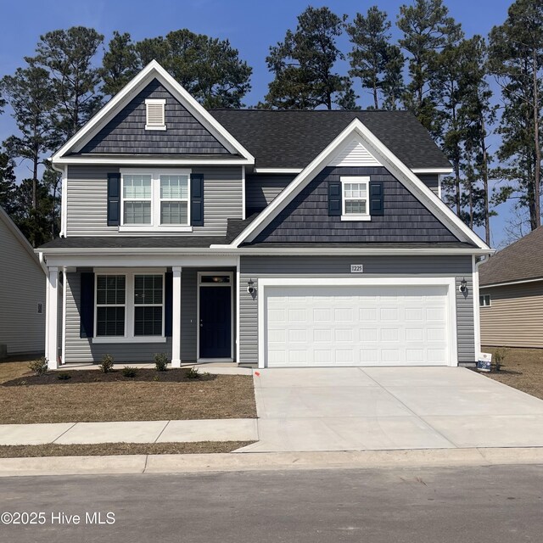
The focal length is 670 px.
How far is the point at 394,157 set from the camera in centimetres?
1722

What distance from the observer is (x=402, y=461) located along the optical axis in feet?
29.1

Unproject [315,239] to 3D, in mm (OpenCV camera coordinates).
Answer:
(1124, -819, 17297)

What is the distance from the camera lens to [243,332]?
1689cm

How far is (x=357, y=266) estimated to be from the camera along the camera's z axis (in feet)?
56.0

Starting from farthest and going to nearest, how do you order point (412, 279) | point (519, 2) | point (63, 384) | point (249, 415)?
1. point (519, 2)
2. point (412, 279)
3. point (63, 384)
4. point (249, 415)

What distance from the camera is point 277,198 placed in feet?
55.7

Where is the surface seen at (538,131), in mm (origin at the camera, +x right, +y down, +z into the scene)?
(16509, -8688, 41594)

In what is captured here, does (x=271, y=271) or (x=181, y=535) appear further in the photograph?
(x=271, y=271)

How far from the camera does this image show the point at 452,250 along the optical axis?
16.8 meters

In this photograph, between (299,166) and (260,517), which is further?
(299,166)

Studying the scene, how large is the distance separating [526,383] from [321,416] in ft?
19.4

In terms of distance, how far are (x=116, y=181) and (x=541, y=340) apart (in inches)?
664

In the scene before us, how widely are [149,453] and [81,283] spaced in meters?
10.3

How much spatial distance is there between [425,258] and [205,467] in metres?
10.3

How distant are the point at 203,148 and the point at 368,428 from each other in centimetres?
1081

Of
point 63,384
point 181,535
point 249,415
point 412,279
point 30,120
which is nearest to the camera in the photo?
point 181,535

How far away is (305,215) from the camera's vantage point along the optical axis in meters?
17.3

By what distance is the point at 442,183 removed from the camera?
45.4 metres

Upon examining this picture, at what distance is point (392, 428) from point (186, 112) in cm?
1185

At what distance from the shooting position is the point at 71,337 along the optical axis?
60.8 feet

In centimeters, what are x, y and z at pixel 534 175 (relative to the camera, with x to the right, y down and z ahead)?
(1654, -605, 4222)

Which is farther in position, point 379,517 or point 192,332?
point 192,332
